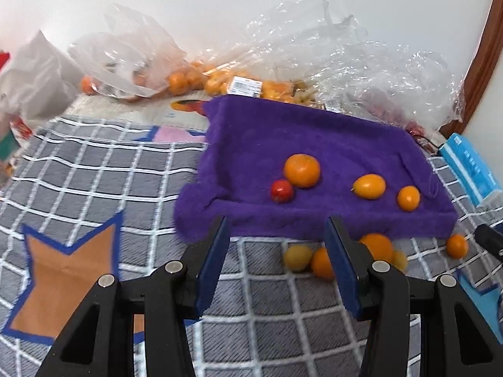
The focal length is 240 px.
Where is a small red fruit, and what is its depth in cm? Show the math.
Location: (282, 190)
Endpoints: (270, 191), (294, 191)
Size in the image = 294 - 270 = 24 px
Real size ≈ 2.5 cm
Depth = focal length × real size / size in the image = 240 × 2.5 / 24 = 25.0 cm
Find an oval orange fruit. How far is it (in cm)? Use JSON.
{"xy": [369, 186], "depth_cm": 27.2}
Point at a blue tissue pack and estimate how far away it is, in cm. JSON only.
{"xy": [470, 167], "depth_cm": 34.8}
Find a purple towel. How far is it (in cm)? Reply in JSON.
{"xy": [312, 140], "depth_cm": 35.7}
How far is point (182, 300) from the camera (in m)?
0.062
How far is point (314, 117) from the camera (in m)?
0.371
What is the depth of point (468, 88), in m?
0.521
